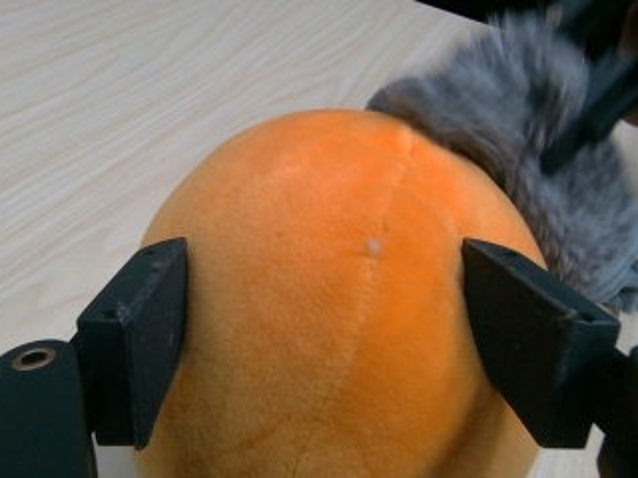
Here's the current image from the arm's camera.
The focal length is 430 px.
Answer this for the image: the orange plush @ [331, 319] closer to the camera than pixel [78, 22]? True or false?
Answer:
true
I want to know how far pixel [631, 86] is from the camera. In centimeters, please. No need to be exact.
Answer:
approximately 14 centimeters
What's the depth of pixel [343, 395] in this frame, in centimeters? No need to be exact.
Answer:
approximately 8 centimeters
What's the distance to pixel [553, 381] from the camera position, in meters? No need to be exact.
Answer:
approximately 0.07 meters
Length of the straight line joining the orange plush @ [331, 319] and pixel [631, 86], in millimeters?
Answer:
approximately 125 millimeters
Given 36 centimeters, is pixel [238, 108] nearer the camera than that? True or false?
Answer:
true
